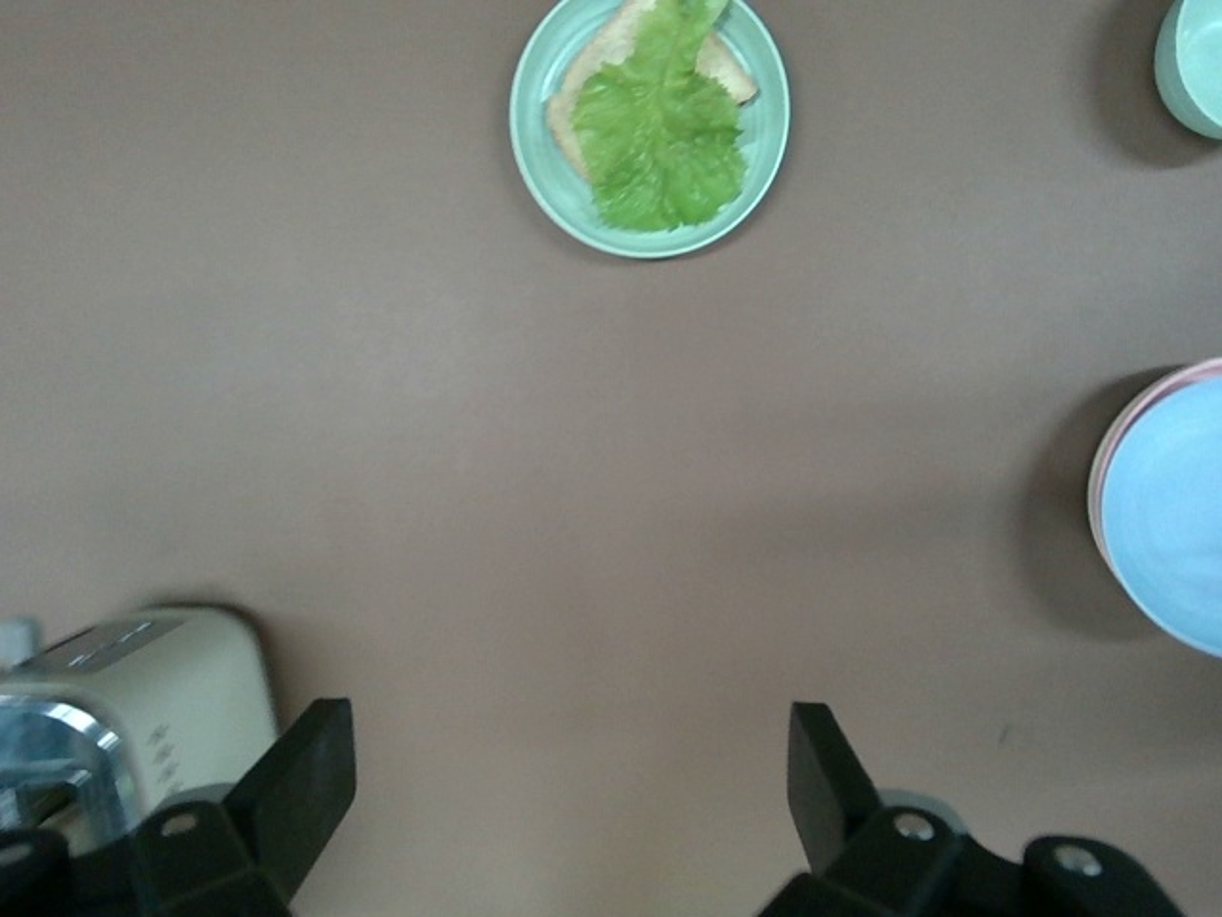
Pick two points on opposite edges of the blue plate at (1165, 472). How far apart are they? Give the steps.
Real size ≈ 16.6 cm
Edge pixels: (1161, 400), (1161, 625)
Size in the image = 625 - 400 = 225 px
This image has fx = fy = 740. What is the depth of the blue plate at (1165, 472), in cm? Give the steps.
Distance from the camera = focal length · real size / size in the image = 740 · 16.6 / 225 = 54.6 cm
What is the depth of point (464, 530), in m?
0.592
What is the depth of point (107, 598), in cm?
60.9
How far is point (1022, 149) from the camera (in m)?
0.544
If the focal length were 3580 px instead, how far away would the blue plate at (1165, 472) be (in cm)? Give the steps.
Distance from the camera = focal length · real size / size in the image = 3580 · 16.6 / 225 = 264.1 cm
